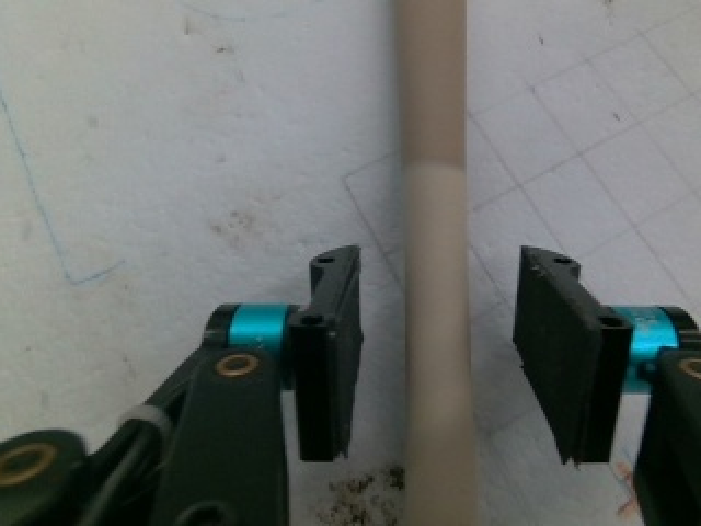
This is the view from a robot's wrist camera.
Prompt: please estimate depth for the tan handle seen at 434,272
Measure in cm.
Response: The camera is 9.3 centimeters from the tan handle seen at 434,272.

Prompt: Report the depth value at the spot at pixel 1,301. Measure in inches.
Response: Approximately 4.8 inches.

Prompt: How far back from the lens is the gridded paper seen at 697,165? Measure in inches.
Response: Approximately 4.6 inches.

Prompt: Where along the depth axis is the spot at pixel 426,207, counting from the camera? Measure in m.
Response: Approximately 0.104 meters.

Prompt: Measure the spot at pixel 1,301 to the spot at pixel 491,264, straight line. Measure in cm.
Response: About 11.8 centimeters apart.

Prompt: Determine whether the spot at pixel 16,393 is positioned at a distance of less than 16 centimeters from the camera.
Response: yes

